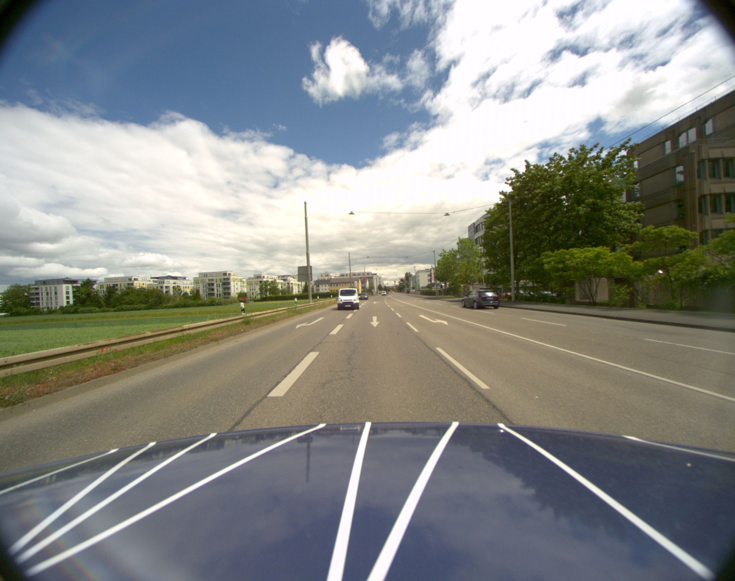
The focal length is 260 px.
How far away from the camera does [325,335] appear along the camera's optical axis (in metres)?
10.3

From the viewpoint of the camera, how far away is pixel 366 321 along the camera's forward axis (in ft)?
47.3

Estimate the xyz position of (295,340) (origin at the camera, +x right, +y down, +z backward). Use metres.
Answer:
(-2.70, 1.70, -9.42)

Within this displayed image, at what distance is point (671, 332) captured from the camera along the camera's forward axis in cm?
894

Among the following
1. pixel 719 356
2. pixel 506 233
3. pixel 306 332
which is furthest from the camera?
pixel 506 233

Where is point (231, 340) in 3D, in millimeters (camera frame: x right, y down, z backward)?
(-4744, 1613, -8922)

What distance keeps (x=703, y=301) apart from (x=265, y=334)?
72.0 feet

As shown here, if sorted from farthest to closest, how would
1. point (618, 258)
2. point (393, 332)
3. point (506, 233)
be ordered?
point (506, 233), point (618, 258), point (393, 332)

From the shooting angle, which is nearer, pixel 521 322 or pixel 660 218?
pixel 521 322

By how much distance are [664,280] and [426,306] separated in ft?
51.9

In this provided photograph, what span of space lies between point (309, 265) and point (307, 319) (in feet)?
30.9

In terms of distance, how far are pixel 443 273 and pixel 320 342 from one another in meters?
39.5

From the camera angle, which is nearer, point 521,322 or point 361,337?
point 361,337

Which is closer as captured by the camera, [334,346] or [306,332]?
[334,346]

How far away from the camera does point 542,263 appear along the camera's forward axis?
21907 mm

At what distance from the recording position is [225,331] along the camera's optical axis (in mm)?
9552

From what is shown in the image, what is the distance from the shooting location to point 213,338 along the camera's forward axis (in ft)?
27.7

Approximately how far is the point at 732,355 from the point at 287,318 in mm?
16166

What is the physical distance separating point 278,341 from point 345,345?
8.73ft

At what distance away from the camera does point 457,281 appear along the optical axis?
4997 centimetres

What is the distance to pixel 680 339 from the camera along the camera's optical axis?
7.83m

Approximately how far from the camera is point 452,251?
4392cm

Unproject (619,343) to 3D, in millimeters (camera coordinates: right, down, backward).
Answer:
(7174, 1438, -7382)
